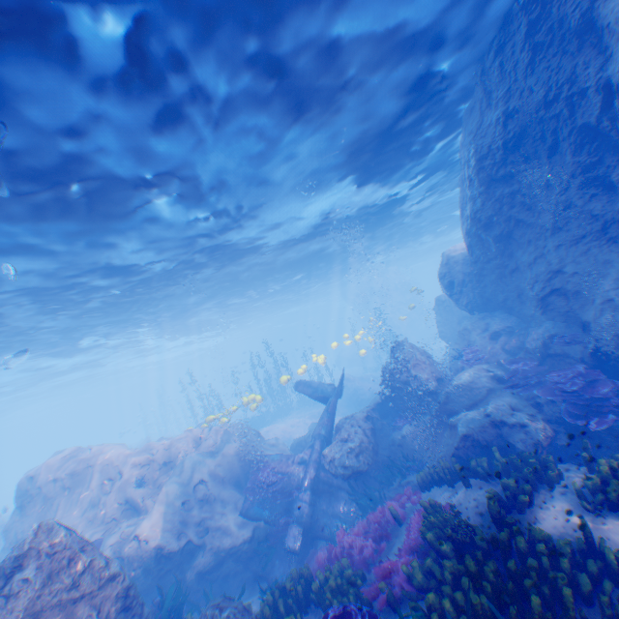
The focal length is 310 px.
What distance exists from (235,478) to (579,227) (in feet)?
52.6

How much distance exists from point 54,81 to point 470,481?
13.0 meters

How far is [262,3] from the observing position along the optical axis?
18.8 ft

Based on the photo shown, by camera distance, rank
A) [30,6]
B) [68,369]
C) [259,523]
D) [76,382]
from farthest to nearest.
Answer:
[76,382], [68,369], [259,523], [30,6]

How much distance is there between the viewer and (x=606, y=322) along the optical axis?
8289mm

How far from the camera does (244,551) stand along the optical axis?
11.5m

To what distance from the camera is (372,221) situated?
21.3 m

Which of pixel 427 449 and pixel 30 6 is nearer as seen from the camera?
pixel 30 6

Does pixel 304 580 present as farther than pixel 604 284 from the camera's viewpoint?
No

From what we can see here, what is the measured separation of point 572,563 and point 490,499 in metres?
1.49

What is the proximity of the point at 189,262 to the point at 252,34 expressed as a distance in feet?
40.0

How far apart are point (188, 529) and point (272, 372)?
1315 inches

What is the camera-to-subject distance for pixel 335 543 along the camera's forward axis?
11461 millimetres

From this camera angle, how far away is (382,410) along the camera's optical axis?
52.4ft

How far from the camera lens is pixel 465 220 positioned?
13008 mm

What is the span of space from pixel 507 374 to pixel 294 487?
30.5 ft

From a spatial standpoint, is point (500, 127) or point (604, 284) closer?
point (604, 284)

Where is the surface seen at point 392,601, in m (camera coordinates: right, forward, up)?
(1.57, 5.88, -5.54)

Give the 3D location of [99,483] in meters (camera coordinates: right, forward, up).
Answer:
(-9.44, 13.88, -7.79)

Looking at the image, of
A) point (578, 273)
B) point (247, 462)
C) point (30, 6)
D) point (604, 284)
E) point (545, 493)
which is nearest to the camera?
point (30, 6)

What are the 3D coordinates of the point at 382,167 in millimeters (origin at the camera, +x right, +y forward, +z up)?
(3299, 13984, 6402)

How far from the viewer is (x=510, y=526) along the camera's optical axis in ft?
19.7

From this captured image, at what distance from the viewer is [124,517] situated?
1325cm
